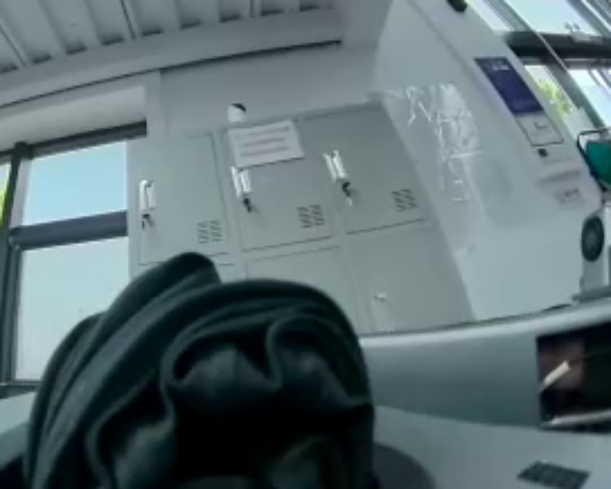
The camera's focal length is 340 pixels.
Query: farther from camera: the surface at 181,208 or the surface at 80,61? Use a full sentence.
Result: As for the surface at 181,208 and the surface at 80,61, the farther away is the surface at 80,61.
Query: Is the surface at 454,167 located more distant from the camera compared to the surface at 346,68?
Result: Nope
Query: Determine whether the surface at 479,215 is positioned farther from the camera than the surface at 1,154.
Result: Nope
